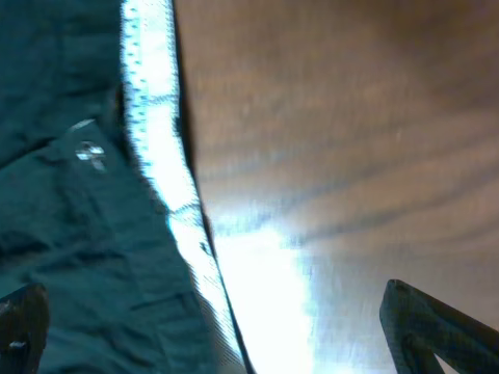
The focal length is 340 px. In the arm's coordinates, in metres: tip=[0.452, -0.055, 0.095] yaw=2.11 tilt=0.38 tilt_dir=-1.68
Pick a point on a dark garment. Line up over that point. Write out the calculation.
Dark garment: at (20, 206)
Where the gripper would land: (268, 213)
Offset right in the image ≈ -0.179 m
Offset up in the image ≈ -0.012 m (as if seen from straight overhead; perspective puts the point's pixel above the landing spot)
Image right, in the arm's axes = (cos(yaw), sin(yaw)) = (cos(2.11), sin(2.11)) = (-0.513, 0.858)
Image up, in the arm's axes = (-sin(yaw), cos(yaw)) = (-0.858, -0.513)
Move = offset right × image right + offset up × image up = -0.179 × (-0.513, 0.858) + (-0.012) × (-0.858, -0.513) = (0.102, -0.147) m
Goal = tip + move = (0.452, -0.055) + (0.102, -0.147) = (0.554, -0.202) m
Length of the move = √(0.102² + (-0.147)²) = 0.179 m
Lined up to begin with (within 0.02 m)? 0.179 ≥ 0.02, so no
